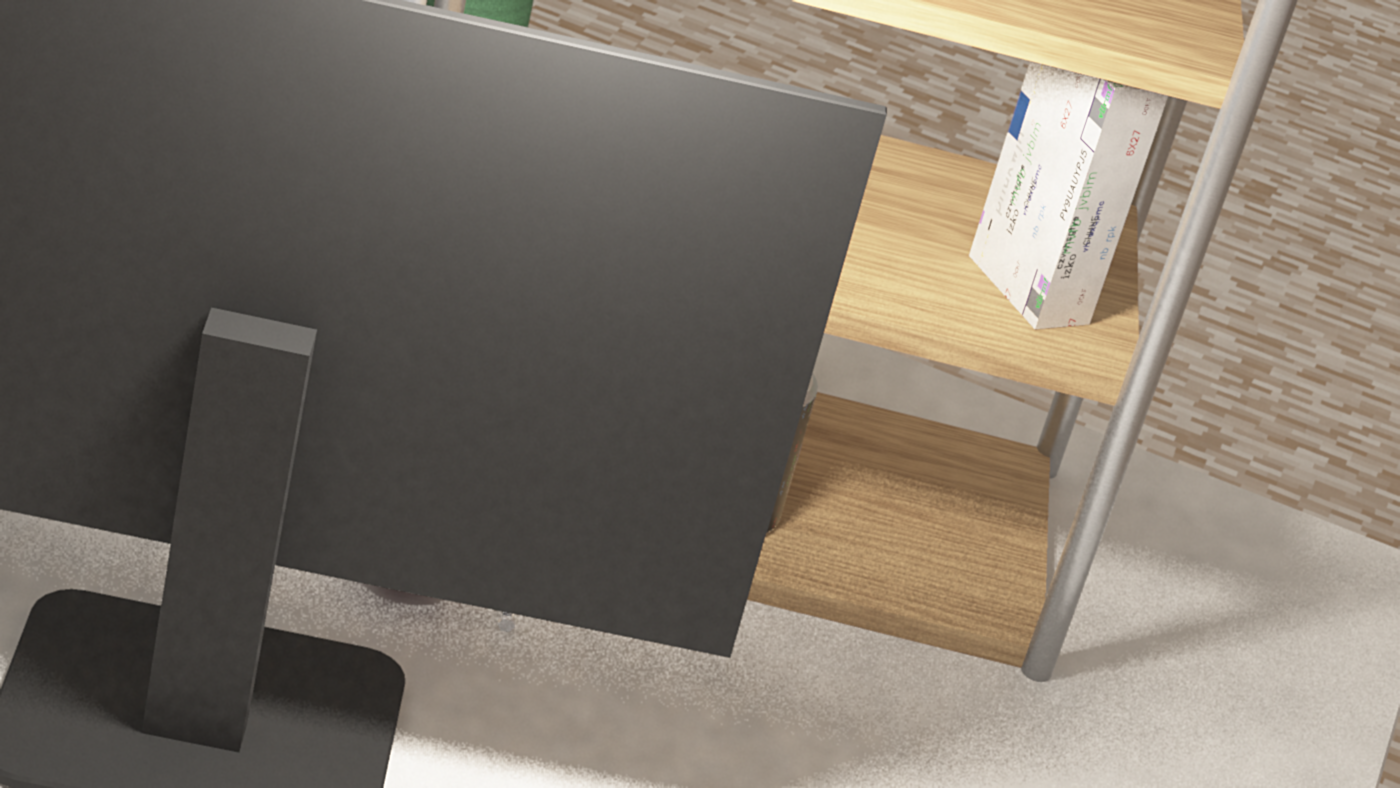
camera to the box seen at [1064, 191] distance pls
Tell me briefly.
The box seen at [1064, 191] sits about 1.79 m away.
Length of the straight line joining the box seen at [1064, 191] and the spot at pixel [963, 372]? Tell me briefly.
About 1.58 m.
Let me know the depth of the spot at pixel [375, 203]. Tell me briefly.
About 1.52 m.
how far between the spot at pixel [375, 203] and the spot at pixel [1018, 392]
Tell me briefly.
roughly 1.91 m
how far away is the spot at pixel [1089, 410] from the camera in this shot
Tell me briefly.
Around 3.36 m.
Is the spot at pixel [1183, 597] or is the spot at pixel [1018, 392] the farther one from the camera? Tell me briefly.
The spot at pixel [1018, 392] lies farther out.
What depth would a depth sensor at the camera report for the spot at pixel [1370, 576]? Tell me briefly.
Somewhere near 2.10 m.
